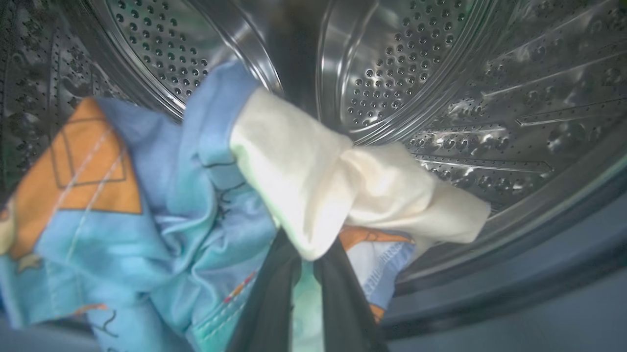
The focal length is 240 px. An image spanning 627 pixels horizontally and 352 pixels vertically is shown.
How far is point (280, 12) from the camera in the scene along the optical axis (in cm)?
24.9

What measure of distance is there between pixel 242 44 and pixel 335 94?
0.120 meters

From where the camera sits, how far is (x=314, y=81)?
285 millimetres

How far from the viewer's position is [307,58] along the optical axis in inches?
10.75

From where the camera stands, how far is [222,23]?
253 mm

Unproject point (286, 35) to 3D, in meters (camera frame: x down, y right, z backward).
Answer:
(-0.148, -0.028, -0.262)

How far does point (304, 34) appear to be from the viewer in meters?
0.259

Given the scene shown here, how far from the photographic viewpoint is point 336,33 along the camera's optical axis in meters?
0.256

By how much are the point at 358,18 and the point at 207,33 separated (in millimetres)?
164

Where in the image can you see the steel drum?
[402,68]

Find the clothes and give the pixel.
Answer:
(166, 195)

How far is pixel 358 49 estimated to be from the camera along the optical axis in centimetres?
26.6

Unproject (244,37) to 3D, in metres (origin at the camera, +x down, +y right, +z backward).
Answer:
(-0.148, -0.075, -0.265)

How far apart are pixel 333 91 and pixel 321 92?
0.049 feet

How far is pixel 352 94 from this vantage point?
290 millimetres
